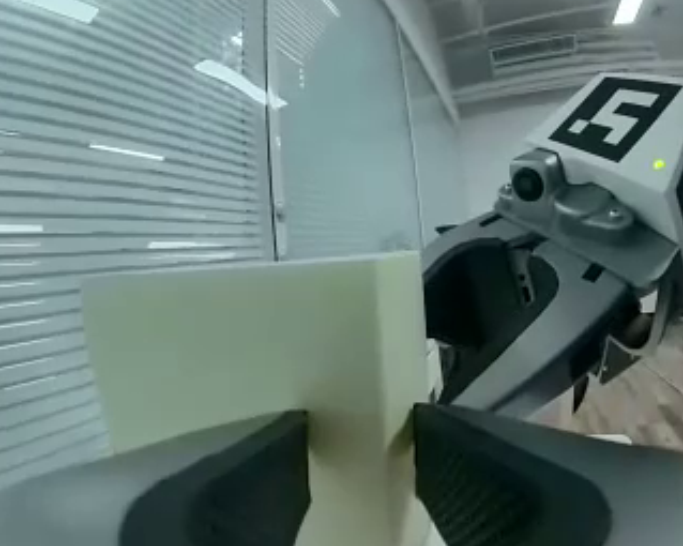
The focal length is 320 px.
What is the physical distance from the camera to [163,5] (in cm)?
39.5

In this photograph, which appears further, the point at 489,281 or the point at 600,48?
the point at 600,48

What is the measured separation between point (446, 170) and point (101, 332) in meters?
2.62

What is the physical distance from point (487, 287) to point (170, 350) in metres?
0.16

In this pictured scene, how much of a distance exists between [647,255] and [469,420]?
0.325ft

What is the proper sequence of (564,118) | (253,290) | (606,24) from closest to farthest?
(253,290)
(564,118)
(606,24)

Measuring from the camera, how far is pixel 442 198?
7.037 feet

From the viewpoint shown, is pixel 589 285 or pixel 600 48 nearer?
pixel 589 285

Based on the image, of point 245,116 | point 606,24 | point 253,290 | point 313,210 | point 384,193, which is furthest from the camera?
point 606,24

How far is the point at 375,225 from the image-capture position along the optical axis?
1091mm

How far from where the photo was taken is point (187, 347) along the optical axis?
11.5 cm

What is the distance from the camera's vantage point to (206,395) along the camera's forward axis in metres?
0.12

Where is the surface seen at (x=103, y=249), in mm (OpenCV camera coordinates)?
(-301, -25, 358)

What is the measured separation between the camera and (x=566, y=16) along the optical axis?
7.131 ft

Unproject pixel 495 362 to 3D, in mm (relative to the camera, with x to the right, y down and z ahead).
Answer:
(58, 35, 115)

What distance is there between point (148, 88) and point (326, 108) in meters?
0.53

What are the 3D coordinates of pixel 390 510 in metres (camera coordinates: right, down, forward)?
(0.017, 0.089, 0.106)

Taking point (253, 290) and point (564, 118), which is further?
point (564, 118)

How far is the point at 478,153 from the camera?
3.40 meters

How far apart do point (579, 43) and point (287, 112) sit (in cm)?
373.3

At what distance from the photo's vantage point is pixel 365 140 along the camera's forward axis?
104.8 cm

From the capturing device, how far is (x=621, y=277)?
0.10 meters

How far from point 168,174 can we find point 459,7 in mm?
3309
